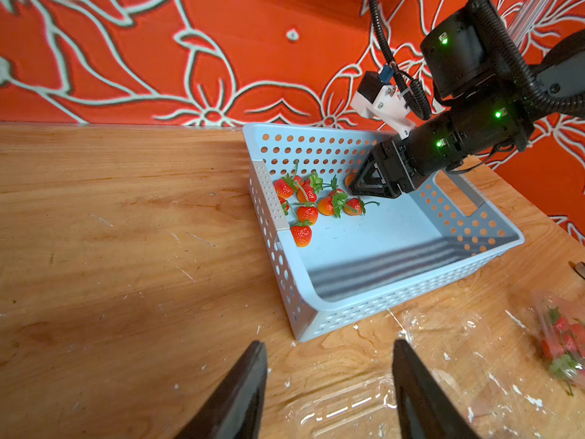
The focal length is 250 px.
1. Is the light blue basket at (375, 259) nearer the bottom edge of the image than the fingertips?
No
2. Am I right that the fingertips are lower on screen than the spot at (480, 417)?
No
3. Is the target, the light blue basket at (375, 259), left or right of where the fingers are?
Right
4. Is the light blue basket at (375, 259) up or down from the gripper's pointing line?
Down
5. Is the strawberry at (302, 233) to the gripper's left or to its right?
Left
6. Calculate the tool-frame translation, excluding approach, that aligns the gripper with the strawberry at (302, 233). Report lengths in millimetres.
29mm left, 58mm down
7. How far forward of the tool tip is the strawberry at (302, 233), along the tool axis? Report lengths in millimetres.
Roughly 177mm
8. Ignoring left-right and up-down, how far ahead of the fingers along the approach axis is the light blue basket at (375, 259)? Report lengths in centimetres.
Roughly 18.7cm
